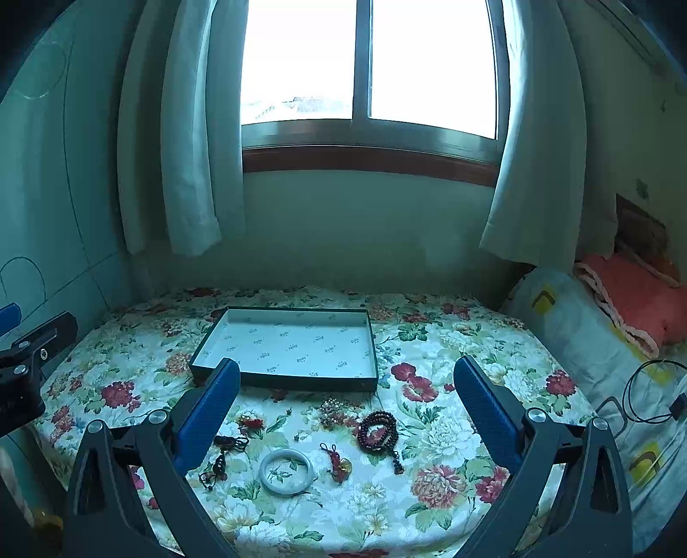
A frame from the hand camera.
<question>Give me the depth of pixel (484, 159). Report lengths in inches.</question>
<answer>30 inches</answer>
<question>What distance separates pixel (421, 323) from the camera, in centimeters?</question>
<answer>60 centimeters</answer>
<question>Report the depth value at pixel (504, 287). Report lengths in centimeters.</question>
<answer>85 centimeters</answer>
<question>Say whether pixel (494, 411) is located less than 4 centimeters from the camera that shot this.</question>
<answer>No</answer>
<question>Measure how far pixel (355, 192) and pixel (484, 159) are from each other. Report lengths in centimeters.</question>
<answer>50 centimeters</answer>
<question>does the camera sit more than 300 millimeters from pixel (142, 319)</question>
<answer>Yes</answer>
